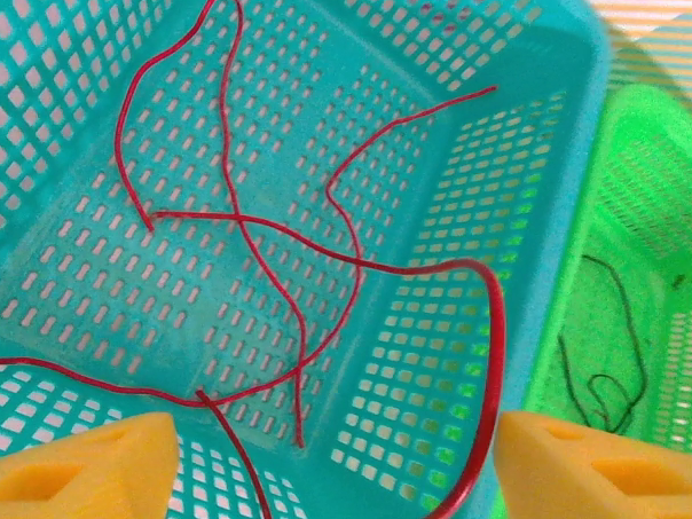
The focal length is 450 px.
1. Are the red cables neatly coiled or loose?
The red cables are loose and cross over one another.
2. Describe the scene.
A teal plastic basket with slotted holes fills most of the view, with thin red cables lying loosely in and across it. To its right is a bright green basket holding a dark cable. Yellow gripper fingers show at the bottom corners.
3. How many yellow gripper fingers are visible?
Two yellow gripper fingers are visible.
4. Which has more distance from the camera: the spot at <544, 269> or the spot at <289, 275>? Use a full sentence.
Out of the spot at <289, 275> and the spot at <544, 269>, the one further from the camera is the spot at <289, 275>.
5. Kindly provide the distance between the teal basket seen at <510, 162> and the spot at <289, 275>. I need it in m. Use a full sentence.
The 3D distance between the teal basket seen at <510, 162> and the spot at <289, 275> comes to 0.153 m.
